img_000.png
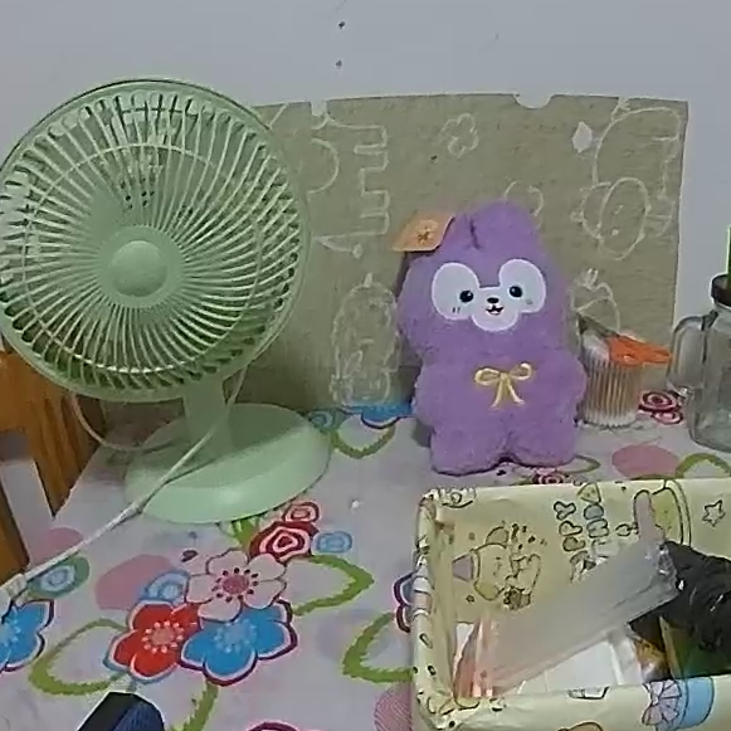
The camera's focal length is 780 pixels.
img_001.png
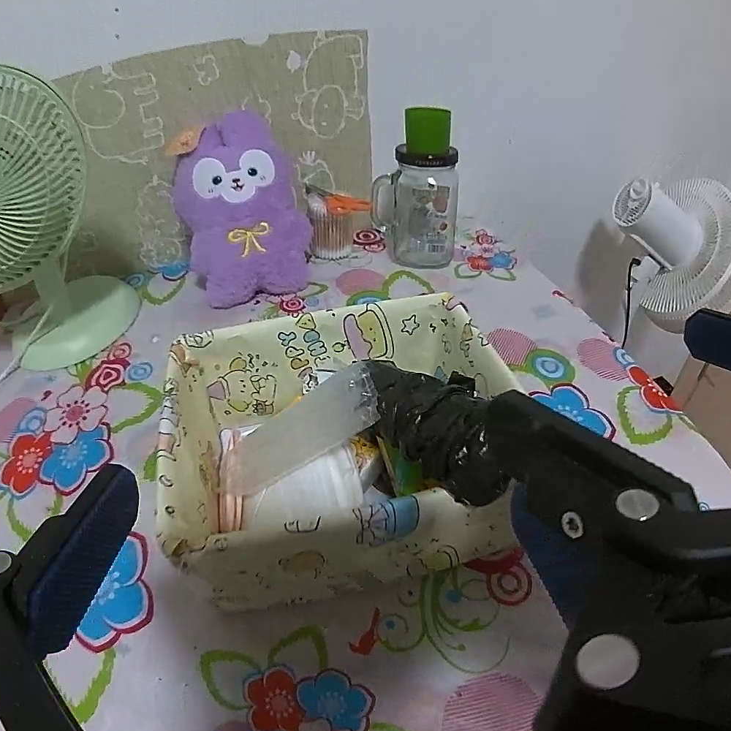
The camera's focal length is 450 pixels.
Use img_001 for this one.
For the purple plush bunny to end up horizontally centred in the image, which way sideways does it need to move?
Right
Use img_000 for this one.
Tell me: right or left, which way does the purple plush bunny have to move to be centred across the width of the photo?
Left
